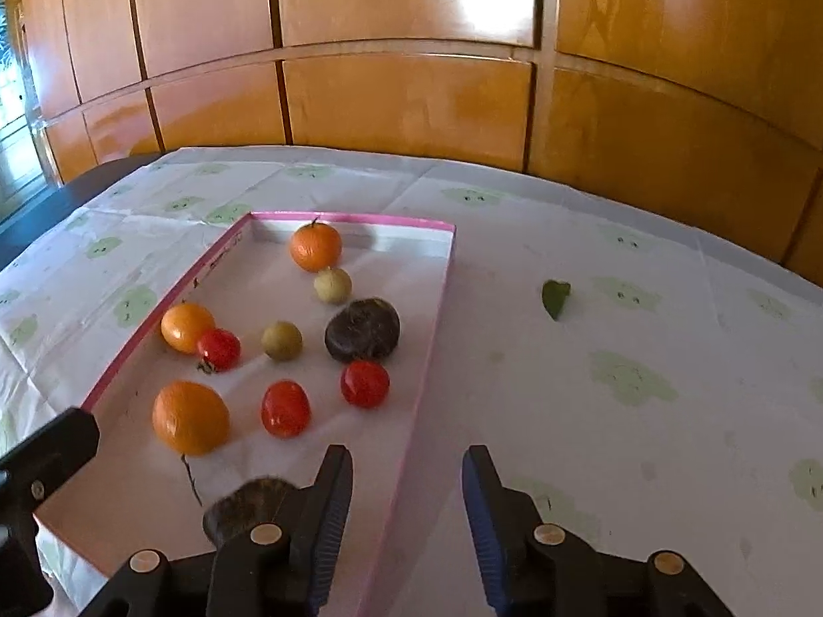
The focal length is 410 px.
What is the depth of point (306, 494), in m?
0.094
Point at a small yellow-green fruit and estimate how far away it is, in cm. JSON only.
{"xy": [280, 340], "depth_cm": 23.9}
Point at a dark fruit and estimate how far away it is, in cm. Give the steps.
Position in the image: (365, 331)
Endpoints: (325, 333), (399, 327)
Size in pixels = sqrt((399 - 325)^2 + (333 - 327)^2) = 74 px
Real size: about 4.4 cm
Depth = focal length * real size / size in pixels = 410 * 4.4 / 74 = 24.4 cm
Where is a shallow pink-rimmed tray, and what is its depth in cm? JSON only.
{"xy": [132, 500], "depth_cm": 17.7}
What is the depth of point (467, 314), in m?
0.285
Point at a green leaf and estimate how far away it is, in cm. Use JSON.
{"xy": [554, 292], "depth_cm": 29.2}
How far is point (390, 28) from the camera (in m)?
0.411
